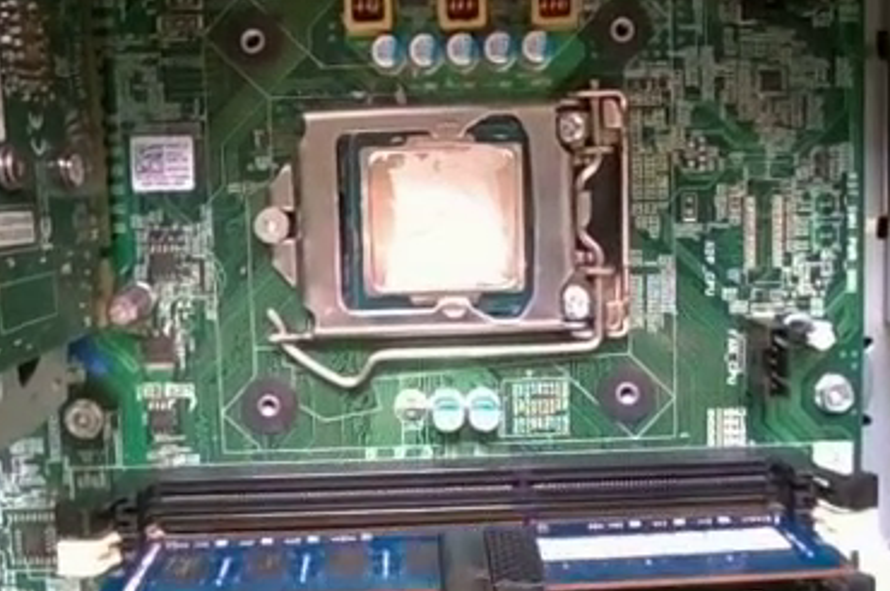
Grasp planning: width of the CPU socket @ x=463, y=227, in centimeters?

5.1 cm

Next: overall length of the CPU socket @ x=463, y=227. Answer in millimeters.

73 mm

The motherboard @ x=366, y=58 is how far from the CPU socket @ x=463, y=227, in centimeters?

3.9 cm

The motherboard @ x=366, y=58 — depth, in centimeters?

19.3 cm

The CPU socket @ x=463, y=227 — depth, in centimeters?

19.2 cm

